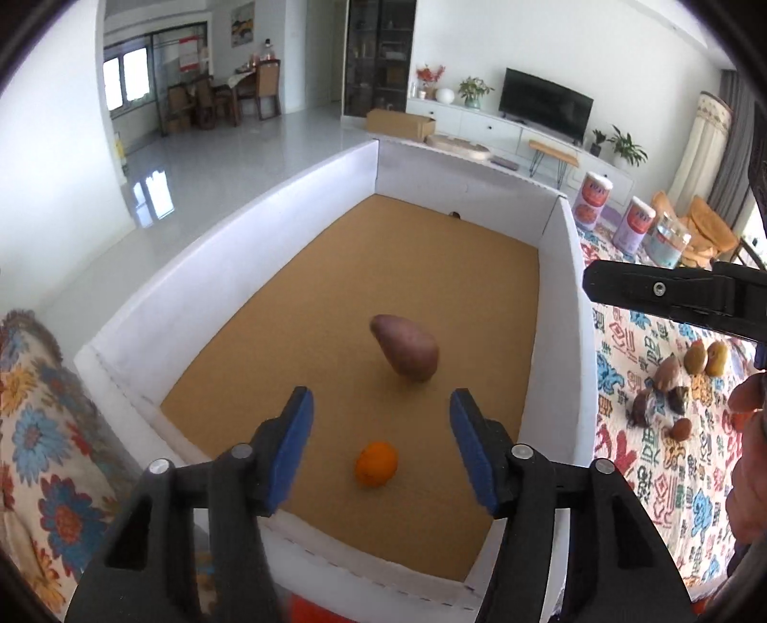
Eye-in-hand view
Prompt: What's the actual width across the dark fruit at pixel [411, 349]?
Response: 3.4 cm

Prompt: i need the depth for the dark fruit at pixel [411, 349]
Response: 20.2 cm

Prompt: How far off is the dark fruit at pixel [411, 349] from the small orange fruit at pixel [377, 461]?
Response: 8.0 cm

